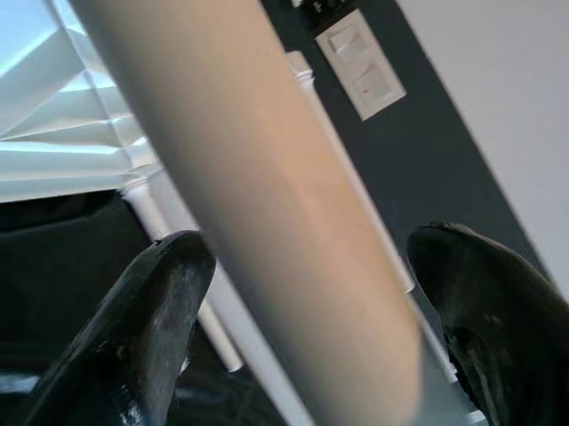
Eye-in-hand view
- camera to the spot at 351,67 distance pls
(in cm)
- The spot at 351,67 lies at roughly 52.4 cm from the camera.
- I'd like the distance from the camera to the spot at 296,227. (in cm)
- Seen from the camera, the spot at 296,227 lies at a depth of 7.4 cm.
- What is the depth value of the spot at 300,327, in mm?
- The z-distance from the camera to the spot at 300,327 is 75 mm.
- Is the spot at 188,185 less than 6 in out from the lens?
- Yep.
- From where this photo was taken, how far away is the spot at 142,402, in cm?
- Measured from the camera, the spot at 142,402 is 6.4 cm away.
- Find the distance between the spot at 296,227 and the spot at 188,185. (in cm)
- A straight line from the spot at 296,227 to the spot at 188,185 would be 2.6 cm long.
